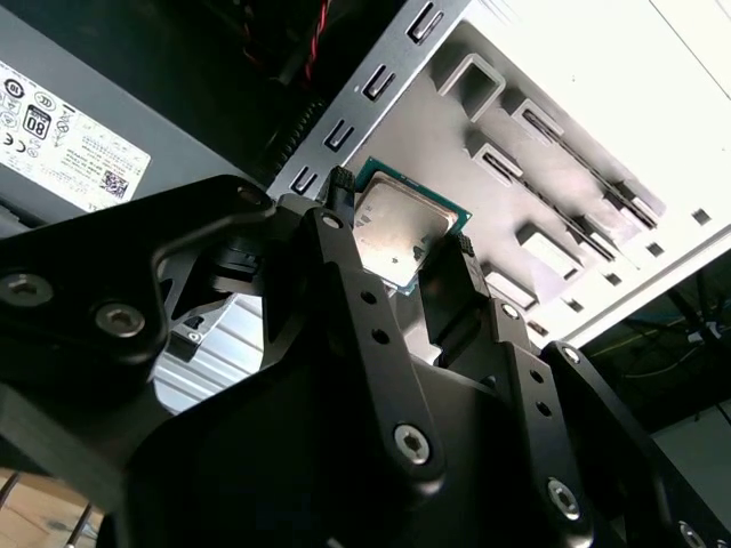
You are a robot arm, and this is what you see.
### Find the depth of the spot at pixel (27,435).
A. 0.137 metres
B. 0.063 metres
B

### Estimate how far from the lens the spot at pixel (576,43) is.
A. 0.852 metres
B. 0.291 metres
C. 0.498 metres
B

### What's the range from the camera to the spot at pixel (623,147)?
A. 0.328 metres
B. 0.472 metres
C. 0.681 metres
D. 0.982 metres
A

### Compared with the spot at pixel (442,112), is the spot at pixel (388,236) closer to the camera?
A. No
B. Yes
B

